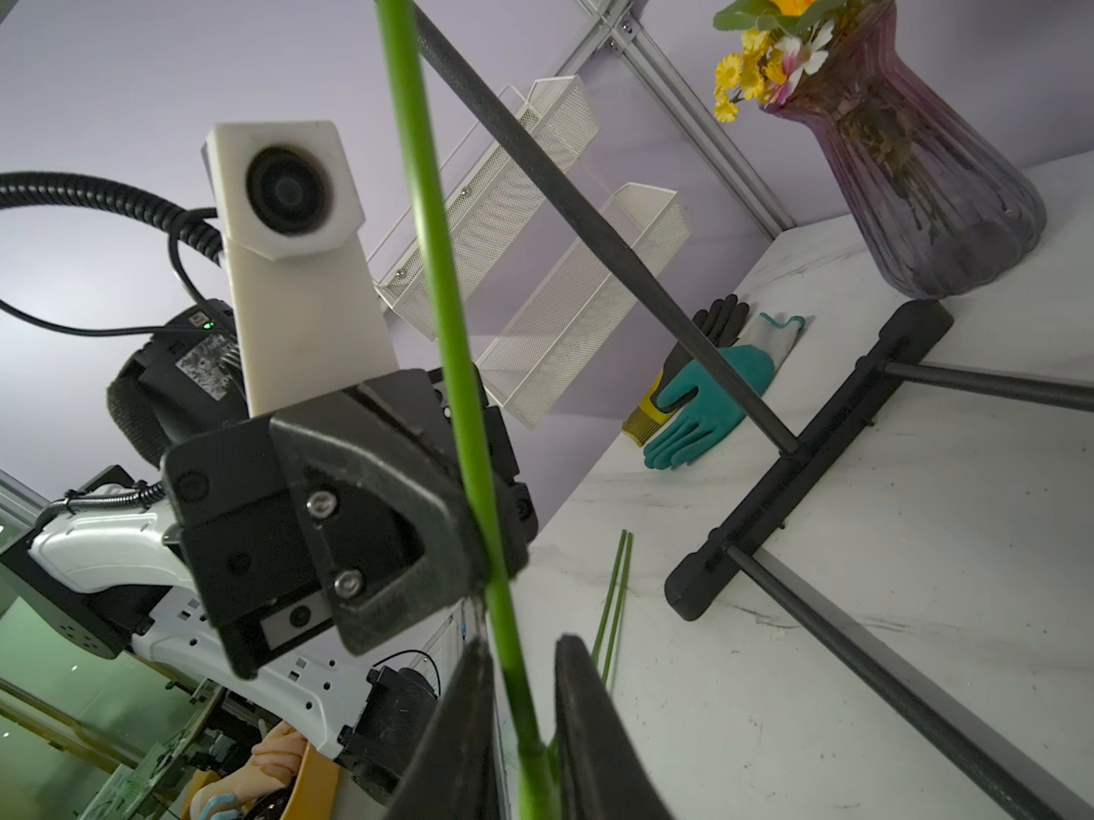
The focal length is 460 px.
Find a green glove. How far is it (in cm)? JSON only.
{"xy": [711, 417], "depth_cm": 52.0}
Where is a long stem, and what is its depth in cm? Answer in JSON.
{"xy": [419, 149], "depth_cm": 6.3}
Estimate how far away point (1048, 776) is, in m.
0.195
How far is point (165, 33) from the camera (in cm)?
57.6
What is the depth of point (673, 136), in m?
0.695
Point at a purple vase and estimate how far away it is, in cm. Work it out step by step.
Location: (948, 209)
Edge pixels: (827, 59), (994, 278)
Size in the image = √((994 - 827)² + (278 - 59)²) = 275 px
True size ≈ 21.0 cm
Depth = focal length × true size / size in the image = 460 × 21.0 / 275 = 35.1 cm
